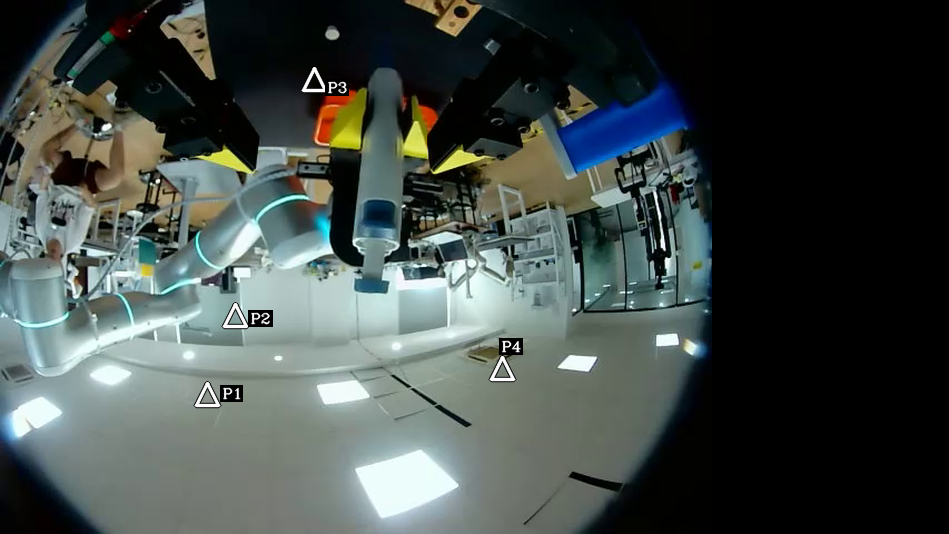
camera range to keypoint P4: 9 feet
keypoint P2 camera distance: 15 feet
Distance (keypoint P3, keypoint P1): 11 feet
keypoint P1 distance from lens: 8 feet
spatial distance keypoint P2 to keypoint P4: 17 feet
